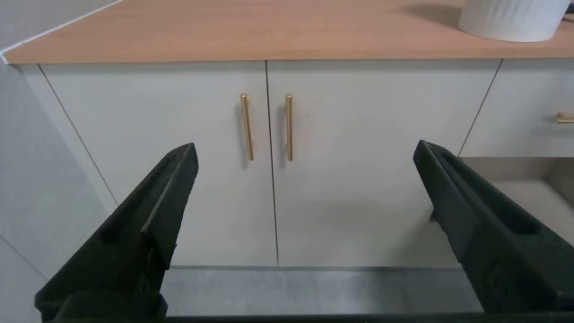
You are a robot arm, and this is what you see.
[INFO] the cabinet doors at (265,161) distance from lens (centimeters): 64.5
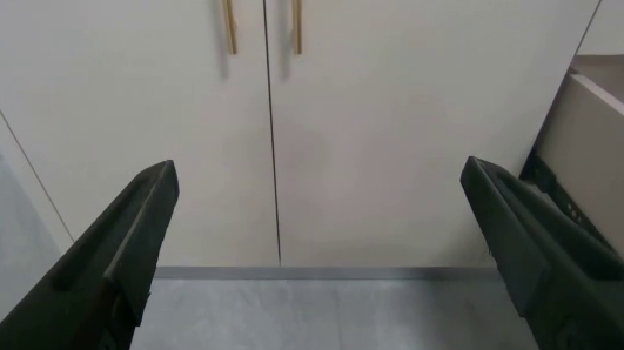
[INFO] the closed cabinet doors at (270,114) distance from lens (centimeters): 56.6
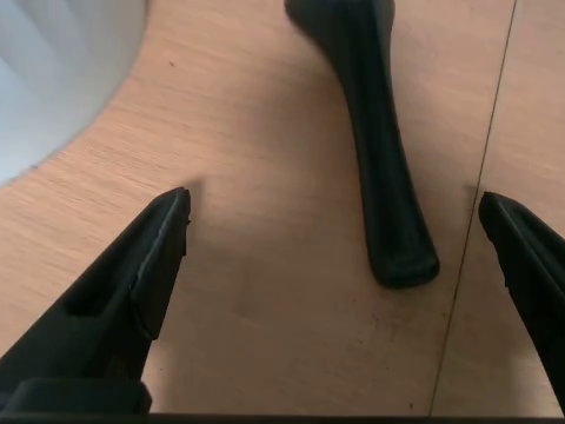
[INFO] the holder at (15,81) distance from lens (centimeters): 14.3
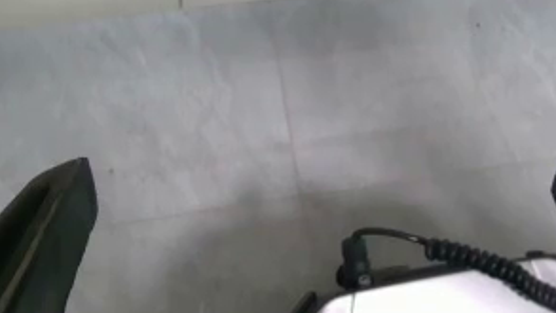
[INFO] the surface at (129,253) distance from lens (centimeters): 75.3
